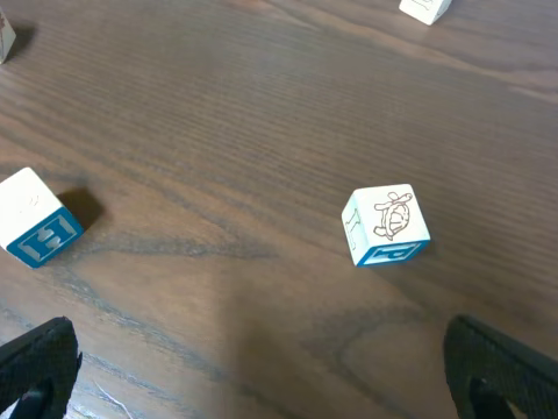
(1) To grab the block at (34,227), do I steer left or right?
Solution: Should be left.
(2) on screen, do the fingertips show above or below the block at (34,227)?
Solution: In the frame, the fingertips are below the block at (34,227).
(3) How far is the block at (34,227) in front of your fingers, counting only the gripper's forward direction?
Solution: Close to 76 mm.
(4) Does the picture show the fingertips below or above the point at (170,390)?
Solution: In the picture, the fingertips are above the point at (170,390).
